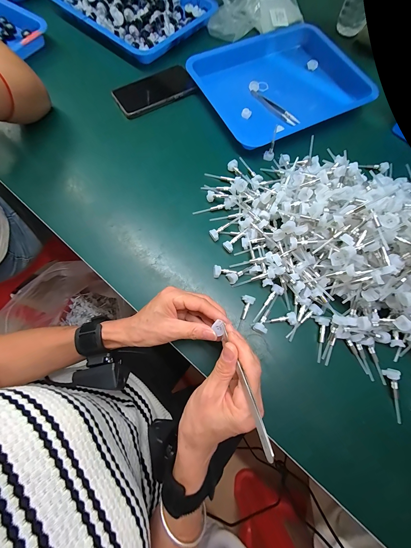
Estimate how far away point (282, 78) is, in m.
0.444
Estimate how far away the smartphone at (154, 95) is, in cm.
46.0
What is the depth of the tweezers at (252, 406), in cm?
22.2
